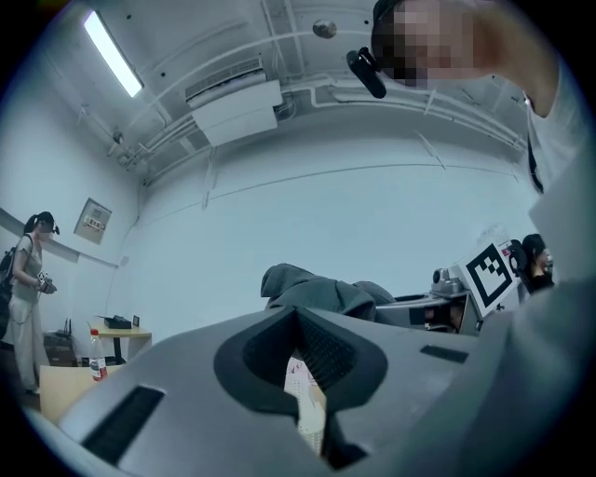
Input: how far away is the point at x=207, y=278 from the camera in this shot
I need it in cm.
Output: 103.7 centimeters.
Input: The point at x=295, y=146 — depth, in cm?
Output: 148.7 centimeters.
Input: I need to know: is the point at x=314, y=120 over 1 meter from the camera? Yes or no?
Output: Yes.
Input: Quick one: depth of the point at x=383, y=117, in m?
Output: 1.507 meters.
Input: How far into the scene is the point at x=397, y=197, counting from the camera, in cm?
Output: 101.5 centimeters.
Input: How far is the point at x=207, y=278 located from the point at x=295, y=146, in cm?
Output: 165.0 centimeters.
